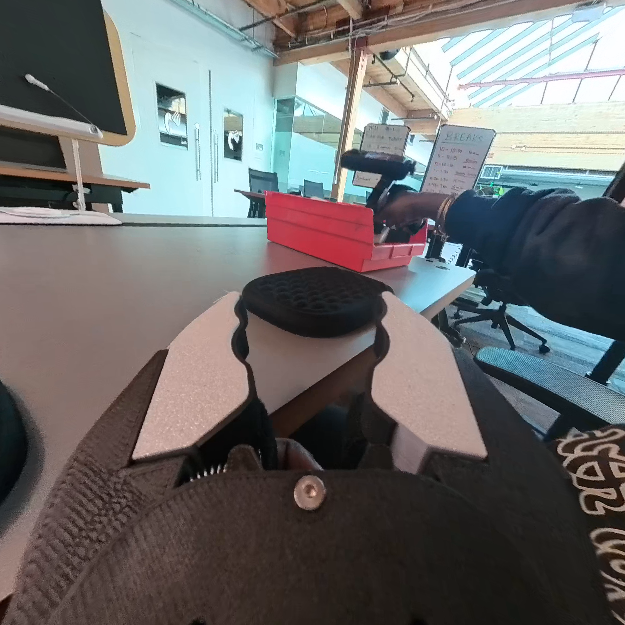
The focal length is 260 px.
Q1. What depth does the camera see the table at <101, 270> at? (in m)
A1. Approximately 0.296 metres.

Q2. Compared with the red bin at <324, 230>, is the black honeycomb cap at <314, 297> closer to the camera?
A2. Yes.

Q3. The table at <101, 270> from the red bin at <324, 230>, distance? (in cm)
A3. Approximately 33.0 centimetres.

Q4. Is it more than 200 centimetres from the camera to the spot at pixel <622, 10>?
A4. Yes.

